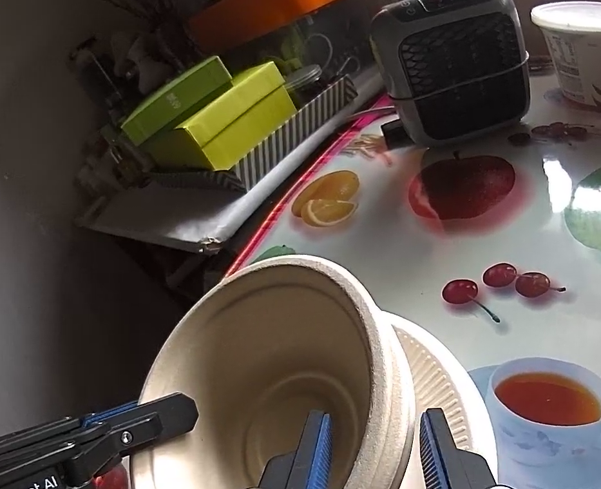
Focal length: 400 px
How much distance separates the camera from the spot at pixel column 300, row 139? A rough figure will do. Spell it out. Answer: Twenty inches
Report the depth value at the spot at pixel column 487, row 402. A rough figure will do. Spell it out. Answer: Six inches
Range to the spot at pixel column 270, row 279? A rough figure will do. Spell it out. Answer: Seven inches
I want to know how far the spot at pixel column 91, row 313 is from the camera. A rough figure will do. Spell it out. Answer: Thirty-eight inches
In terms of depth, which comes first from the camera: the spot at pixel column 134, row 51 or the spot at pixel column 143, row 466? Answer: The spot at pixel column 143, row 466
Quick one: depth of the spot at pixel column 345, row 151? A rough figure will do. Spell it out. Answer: Sixteen inches
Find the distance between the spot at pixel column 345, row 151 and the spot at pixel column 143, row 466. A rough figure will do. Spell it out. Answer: Thirteen inches
